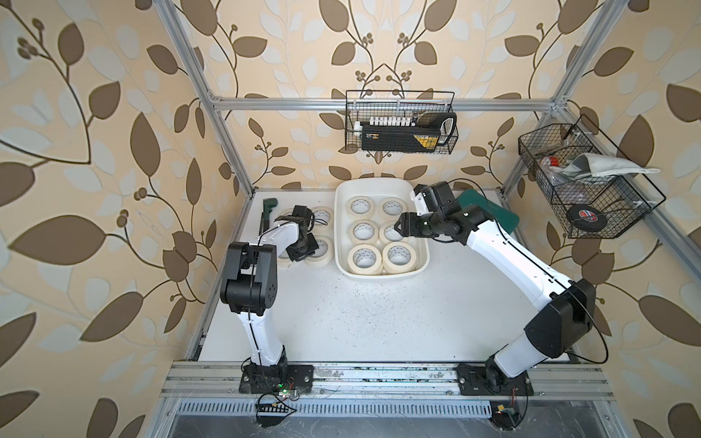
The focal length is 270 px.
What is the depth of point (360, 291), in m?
0.930
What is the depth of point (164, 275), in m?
0.755
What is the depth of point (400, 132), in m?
0.847
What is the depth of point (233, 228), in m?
1.157
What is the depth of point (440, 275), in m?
0.973
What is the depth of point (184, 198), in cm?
84.3
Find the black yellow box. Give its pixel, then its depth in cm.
(425, 134), 84.5 cm
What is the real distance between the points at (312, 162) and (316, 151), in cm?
6.4
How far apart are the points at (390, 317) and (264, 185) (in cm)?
82.2
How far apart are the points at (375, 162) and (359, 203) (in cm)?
19.2
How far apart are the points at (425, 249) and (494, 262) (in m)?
0.403
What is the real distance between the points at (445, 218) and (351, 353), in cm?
50.6
